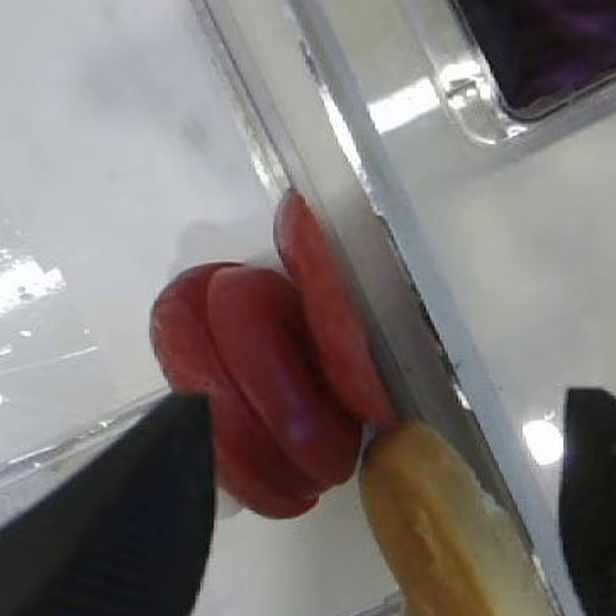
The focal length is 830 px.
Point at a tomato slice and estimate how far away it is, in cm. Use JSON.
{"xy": [257, 314], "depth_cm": 23.6}
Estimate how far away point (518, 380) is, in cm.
28.6
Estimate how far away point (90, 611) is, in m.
0.074
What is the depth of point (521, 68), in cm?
26.7
